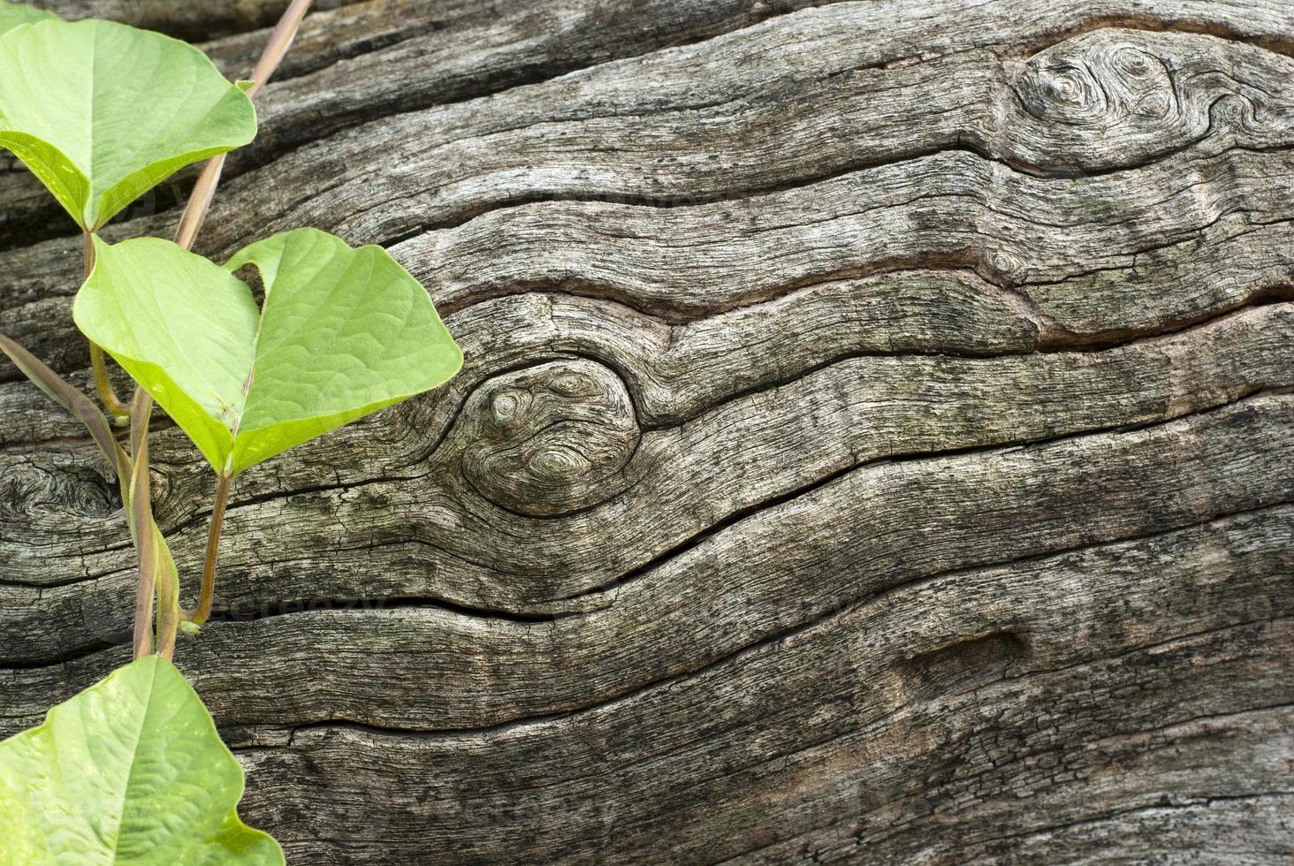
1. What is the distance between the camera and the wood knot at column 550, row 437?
Maybe 25.8 cm.
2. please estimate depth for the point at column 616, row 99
Roughly 29.7 cm from the viewpoint.
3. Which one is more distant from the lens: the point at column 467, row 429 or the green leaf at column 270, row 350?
Probably the point at column 467, row 429.
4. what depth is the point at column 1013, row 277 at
The point at column 1013, row 277 sits about 27.8 cm away.
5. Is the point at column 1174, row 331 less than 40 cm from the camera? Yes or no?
Yes
